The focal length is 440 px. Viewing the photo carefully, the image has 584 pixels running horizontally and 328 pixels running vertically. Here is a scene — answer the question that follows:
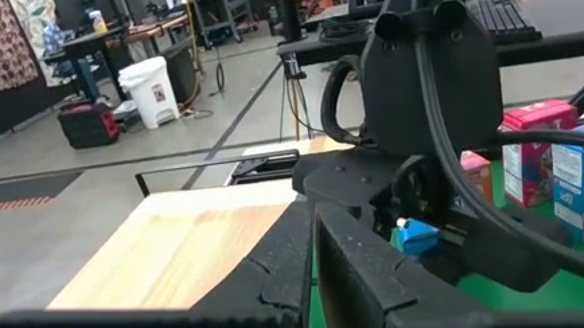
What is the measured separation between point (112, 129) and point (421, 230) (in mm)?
4206

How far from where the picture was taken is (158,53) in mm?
4950

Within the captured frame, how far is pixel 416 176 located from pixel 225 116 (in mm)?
3825

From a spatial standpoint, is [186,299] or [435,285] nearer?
[435,285]

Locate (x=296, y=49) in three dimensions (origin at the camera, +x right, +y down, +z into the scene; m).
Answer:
(0.011, -0.310, 1.163)

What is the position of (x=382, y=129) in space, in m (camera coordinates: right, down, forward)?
(0.042, -0.016, 0.207)

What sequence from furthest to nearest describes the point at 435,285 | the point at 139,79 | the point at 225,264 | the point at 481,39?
the point at 139,79 > the point at 225,264 > the point at 481,39 > the point at 435,285

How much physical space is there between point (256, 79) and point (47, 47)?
2.782 metres

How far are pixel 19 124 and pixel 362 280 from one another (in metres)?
6.456

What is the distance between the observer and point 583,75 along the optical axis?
3.013m

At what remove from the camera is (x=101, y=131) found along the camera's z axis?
4081 mm

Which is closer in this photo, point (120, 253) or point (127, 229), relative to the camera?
point (120, 253)

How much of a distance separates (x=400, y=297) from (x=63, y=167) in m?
4.307

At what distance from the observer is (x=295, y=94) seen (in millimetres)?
1405

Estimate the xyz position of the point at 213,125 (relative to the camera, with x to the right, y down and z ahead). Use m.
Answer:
(-0.699, -0.341, 3.818)

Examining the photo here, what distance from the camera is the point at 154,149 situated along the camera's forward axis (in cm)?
365.4

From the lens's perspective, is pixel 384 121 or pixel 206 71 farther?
pixel 206 71

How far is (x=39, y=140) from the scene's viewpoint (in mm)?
4814

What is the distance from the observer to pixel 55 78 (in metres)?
5.796

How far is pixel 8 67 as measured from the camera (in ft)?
16.973

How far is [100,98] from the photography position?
4.396 m

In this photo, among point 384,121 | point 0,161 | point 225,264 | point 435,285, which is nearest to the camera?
point 435,285

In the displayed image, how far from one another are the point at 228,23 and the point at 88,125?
2.298 metres
